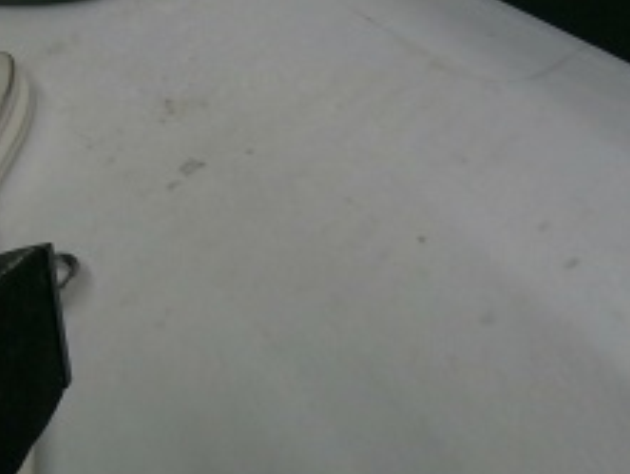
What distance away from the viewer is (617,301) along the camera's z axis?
17.8cm

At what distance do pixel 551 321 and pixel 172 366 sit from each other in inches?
4.22

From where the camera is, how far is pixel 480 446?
0.157 meters

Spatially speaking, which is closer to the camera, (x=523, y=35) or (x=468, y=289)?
(x=468, y=289)

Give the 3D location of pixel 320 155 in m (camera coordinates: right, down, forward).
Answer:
(0.002, -0.028, 0.215)

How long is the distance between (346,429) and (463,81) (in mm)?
136

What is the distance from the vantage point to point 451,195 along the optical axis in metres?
0.202

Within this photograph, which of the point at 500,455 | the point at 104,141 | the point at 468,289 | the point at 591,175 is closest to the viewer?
the point at 500,455

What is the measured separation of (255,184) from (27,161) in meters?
0.087

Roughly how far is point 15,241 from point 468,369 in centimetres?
14.9

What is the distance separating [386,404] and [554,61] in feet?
0.484

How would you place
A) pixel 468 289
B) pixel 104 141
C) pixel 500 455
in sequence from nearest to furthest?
pixel 500 455, pixel 468 289, pixel 104 141

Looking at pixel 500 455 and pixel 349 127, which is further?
pixel 349 127

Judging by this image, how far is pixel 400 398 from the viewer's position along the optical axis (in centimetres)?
16.5

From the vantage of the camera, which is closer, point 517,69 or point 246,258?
point 246,258

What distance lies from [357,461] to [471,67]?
15.1 cm

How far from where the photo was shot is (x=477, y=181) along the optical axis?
8.05 inches

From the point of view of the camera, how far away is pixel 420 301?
0.181 m

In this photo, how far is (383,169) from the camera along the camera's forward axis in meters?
0.210

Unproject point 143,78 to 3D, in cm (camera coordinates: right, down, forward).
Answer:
(-6.8, -6.3, 24.3)

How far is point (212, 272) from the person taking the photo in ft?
0.624

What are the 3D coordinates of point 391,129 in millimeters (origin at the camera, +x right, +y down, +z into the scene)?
(27, -38, 220)

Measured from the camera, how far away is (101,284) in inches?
7.49
